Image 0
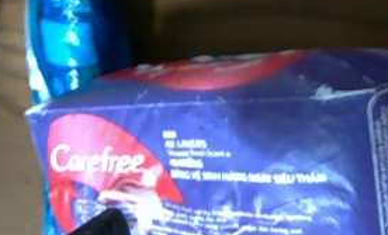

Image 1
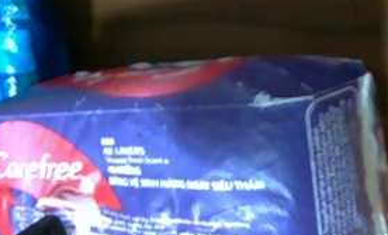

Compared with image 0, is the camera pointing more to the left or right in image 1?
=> right
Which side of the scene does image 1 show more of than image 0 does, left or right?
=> right
